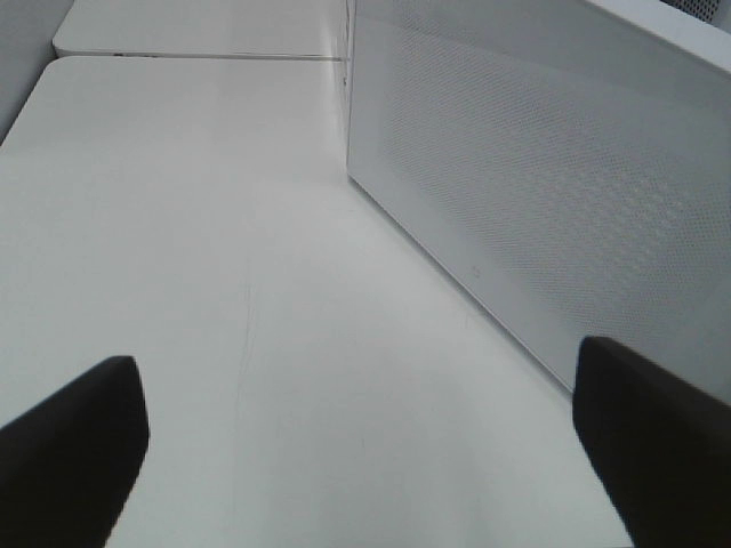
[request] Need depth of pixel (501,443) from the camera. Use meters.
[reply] 0.369 meters
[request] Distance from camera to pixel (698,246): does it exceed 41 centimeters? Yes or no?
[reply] No
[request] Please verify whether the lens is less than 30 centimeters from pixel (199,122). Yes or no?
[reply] No
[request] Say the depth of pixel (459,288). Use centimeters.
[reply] 45.8 centimeters
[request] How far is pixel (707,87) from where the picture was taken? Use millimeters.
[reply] 232 millimeters
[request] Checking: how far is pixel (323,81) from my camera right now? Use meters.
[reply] 0.660 meters
